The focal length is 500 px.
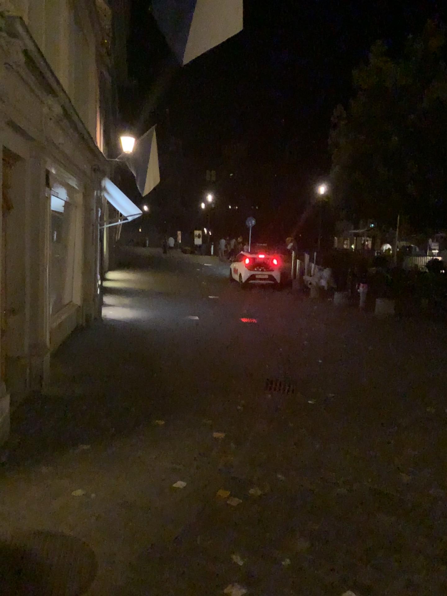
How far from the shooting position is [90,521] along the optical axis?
9.26 feet

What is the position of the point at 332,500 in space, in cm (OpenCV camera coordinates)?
(71, 135, 321)

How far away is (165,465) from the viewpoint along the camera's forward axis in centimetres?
363

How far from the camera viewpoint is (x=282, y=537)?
109 inches

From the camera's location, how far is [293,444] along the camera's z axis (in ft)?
13.7

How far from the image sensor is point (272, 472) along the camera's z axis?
11.8 feet

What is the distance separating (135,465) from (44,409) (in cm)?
152

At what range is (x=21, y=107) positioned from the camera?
165 inches

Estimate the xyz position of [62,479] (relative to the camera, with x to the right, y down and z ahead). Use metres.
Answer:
(-1.06, 1.25, 3.31)

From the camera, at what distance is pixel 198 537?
8.96 ft

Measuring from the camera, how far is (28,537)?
2.64m

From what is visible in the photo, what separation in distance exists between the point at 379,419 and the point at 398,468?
116 cm

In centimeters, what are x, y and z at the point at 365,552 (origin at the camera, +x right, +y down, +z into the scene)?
(77, 140, 267)

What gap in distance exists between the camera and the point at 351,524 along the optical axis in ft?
9.63
